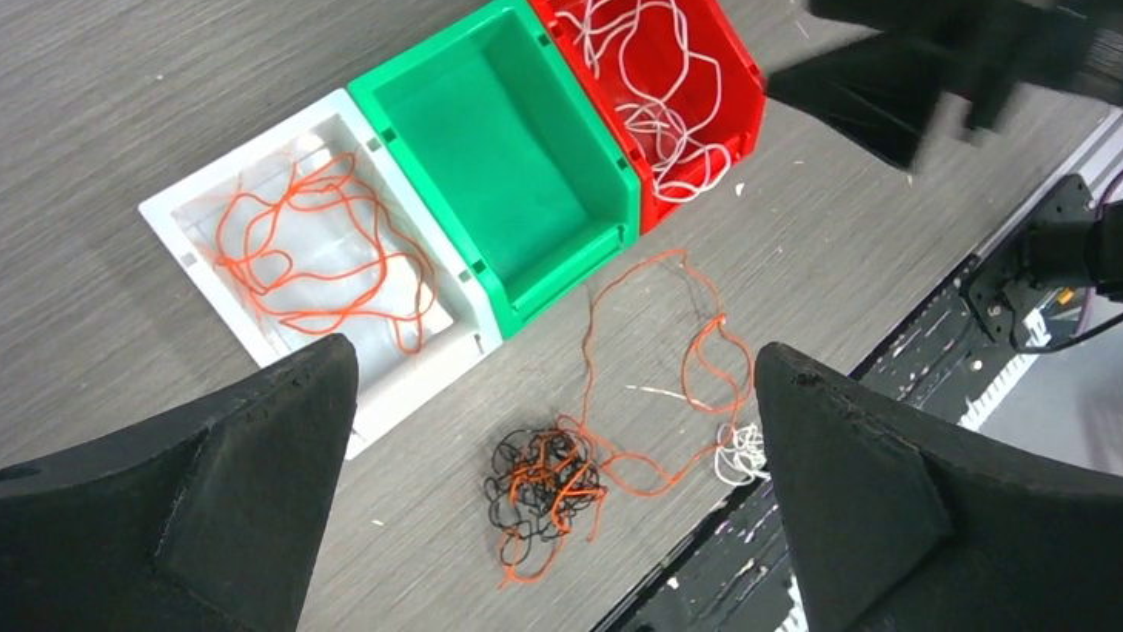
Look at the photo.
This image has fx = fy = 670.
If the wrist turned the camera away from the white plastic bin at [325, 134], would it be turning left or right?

Right.

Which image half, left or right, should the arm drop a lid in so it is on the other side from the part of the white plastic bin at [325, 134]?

Right.

